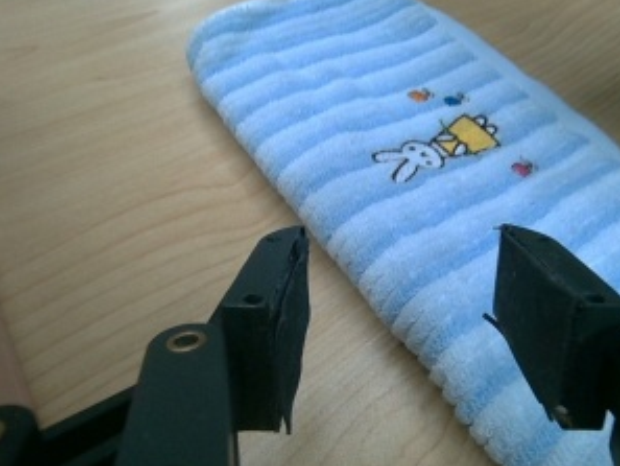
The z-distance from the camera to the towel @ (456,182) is 17.3 cm.
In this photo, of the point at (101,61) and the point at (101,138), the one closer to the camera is the point at (101,138).
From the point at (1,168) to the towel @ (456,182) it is 19.5 cm.
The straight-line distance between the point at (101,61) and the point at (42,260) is 13.2 cm.
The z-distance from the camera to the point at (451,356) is 13.2 cm.
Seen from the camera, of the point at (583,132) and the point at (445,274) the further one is the point at (583,132).
